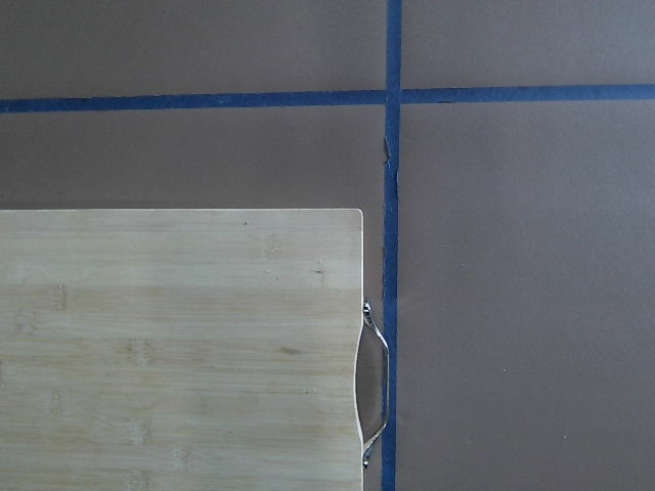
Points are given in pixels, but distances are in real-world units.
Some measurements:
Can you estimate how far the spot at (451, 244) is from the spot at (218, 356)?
182 millimeters

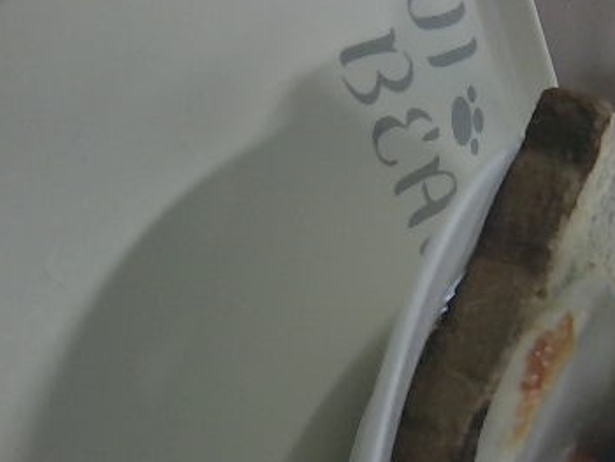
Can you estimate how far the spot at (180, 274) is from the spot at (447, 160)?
107 millimeters

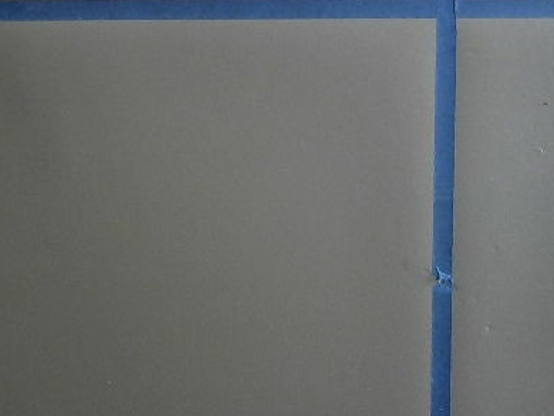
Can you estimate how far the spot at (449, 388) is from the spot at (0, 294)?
237 millimeters

